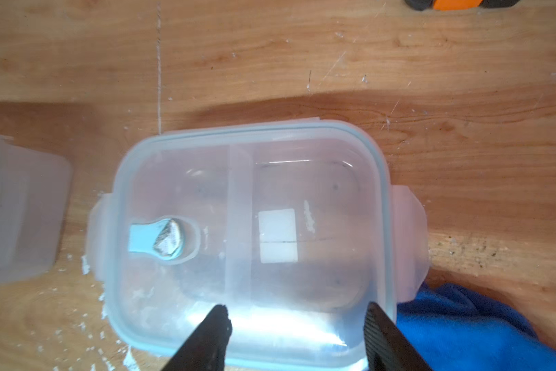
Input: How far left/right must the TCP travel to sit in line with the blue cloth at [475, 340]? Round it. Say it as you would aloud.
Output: right by four inches
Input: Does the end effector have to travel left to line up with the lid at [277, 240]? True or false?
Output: true
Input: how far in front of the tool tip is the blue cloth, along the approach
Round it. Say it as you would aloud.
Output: one inch
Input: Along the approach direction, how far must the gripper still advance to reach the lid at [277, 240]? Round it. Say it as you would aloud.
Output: four inches
